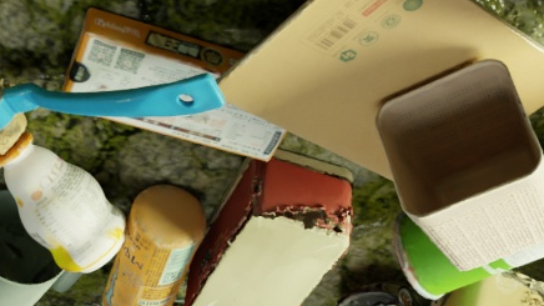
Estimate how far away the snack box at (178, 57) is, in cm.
76.8
